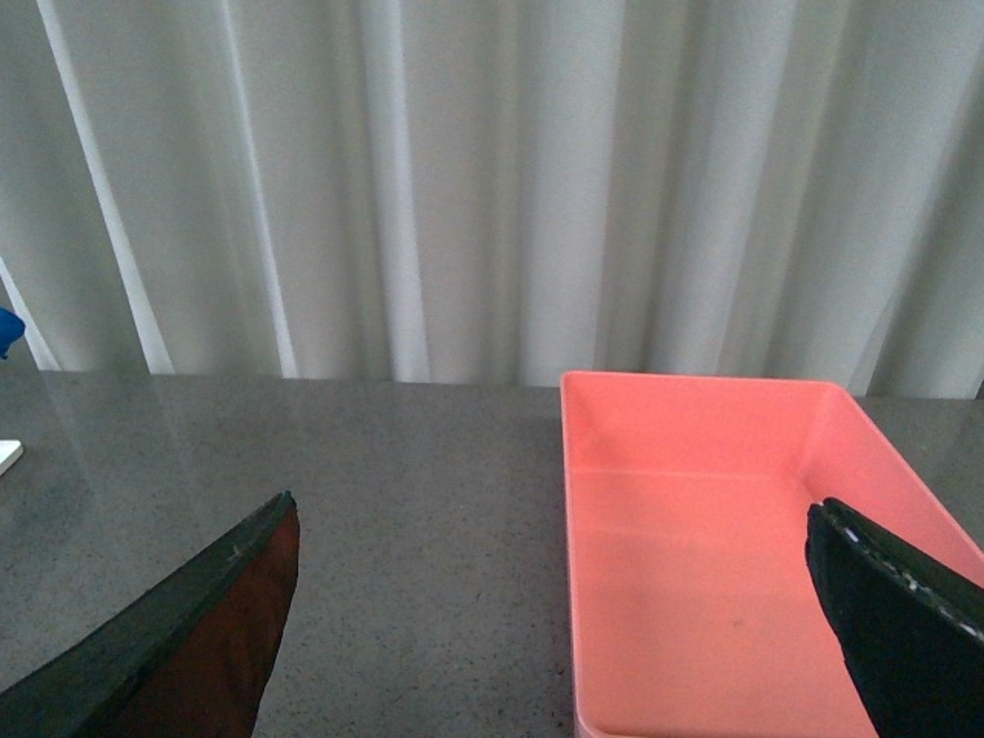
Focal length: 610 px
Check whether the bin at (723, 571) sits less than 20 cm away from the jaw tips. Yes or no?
no
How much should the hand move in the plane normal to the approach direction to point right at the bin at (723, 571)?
right by 16.8 cm, down by 29.3 cm
